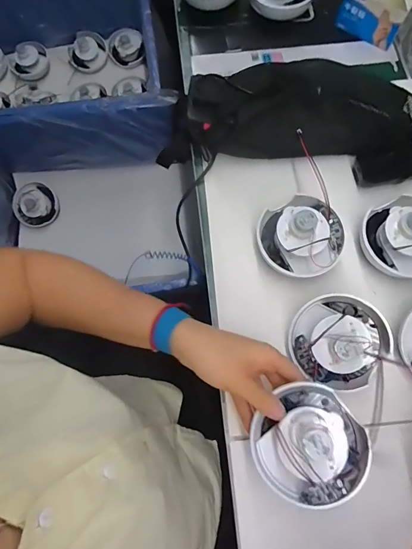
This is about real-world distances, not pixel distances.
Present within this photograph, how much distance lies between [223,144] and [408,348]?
13.71 inches

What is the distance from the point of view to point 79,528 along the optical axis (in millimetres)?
240

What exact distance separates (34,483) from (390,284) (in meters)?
0.440

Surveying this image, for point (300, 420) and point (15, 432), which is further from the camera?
point (300, 420)

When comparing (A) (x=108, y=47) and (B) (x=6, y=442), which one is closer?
(B) (x=6, y=442)

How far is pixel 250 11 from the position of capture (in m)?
0.610

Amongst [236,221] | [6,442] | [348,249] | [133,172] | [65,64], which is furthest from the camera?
[65,64]

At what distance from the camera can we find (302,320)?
0.437m

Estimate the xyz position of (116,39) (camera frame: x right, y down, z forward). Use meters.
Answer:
(-0.255, -0.674, 1.032)

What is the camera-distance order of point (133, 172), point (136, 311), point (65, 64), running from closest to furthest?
point (136, 311), point (133, 172), point (65, 64)

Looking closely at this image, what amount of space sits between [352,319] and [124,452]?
10.61 inches

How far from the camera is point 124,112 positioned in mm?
766

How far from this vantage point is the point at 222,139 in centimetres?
49.5

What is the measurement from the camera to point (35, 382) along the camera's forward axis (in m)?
0.283

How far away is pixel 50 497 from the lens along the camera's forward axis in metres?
0.244

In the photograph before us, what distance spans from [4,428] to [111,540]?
10.5 cm

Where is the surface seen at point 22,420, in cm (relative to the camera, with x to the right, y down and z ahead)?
(-13.3, 10.5, 26.1)

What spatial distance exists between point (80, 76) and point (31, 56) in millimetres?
142

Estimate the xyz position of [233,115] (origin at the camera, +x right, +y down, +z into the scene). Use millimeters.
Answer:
(37, -215, 487)

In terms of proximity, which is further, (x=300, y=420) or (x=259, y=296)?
(x=259, y=296)

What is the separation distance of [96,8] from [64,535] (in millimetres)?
1175

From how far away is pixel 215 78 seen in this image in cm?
50.9

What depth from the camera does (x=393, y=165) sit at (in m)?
0.515
